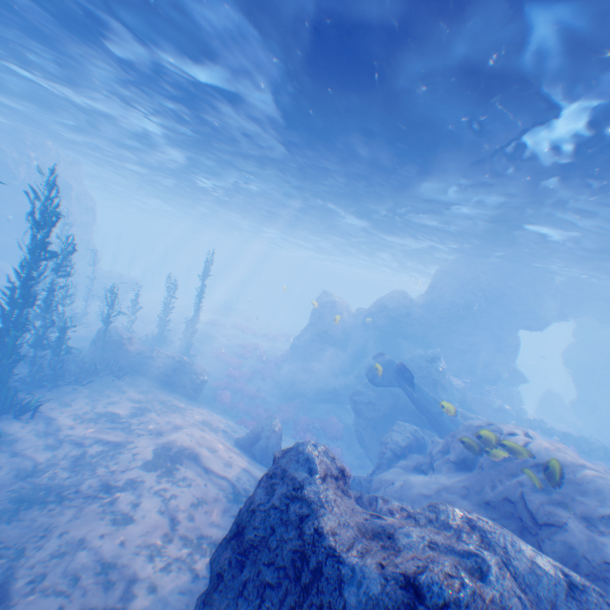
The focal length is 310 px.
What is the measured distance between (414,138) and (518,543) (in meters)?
11.3

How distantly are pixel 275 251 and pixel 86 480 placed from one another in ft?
192

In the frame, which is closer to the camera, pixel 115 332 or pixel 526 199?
pixel 526 199

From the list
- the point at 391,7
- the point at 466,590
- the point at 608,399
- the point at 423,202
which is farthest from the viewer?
the point at 608,399

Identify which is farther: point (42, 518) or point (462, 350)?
point (462, 350)

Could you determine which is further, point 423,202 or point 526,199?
point 423,202

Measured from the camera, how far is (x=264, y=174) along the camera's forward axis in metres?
18.6

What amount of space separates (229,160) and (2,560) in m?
17.9

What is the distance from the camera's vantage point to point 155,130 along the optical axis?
16338mm

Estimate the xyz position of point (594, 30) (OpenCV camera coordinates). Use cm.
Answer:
(543, -516, 574)

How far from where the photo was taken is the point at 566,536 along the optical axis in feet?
19.8

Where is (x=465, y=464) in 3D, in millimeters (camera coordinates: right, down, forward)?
(5098, 5064, 9713)

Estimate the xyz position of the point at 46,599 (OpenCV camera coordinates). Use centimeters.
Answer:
(-397, 453, 472)

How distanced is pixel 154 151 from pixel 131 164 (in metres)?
6.44

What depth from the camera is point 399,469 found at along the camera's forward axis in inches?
421

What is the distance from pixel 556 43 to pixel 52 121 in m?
25.6

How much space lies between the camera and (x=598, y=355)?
29.1m

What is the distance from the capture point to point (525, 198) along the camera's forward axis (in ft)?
42.3

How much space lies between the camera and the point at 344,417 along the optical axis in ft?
69.4

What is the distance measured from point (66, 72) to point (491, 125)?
16.4 metres

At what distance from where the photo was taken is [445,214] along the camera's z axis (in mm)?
17072

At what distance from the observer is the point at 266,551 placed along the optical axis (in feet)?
14.6

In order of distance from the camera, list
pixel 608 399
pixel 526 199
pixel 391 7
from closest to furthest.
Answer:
pixel 391 7
pixel 526 199
pixel 608 399
